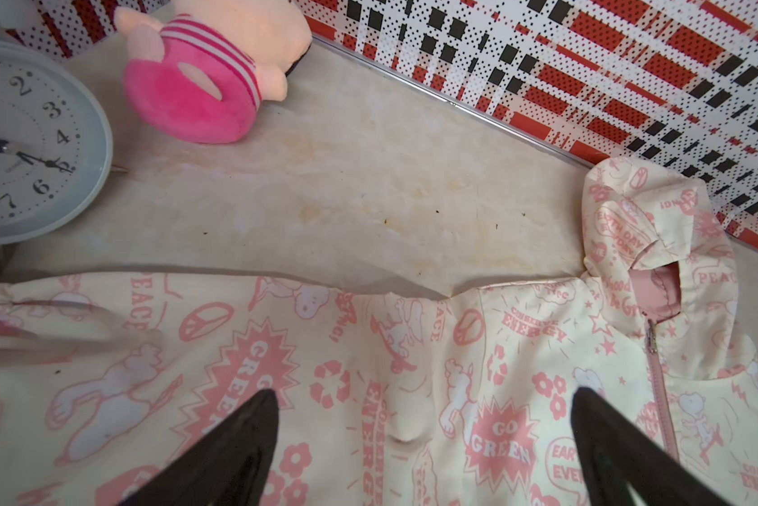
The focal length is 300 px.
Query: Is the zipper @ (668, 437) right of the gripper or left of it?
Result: right
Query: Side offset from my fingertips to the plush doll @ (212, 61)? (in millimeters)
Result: left: 162 mm
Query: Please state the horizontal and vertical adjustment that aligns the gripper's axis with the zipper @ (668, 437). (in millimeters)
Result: right: 224 mm and down: 192 mm
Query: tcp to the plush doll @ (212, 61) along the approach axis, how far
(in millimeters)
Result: 201 mm
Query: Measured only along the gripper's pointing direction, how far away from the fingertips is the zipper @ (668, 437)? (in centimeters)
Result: 10.5 cm
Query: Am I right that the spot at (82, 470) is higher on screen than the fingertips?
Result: no
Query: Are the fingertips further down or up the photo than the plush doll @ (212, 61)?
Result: down
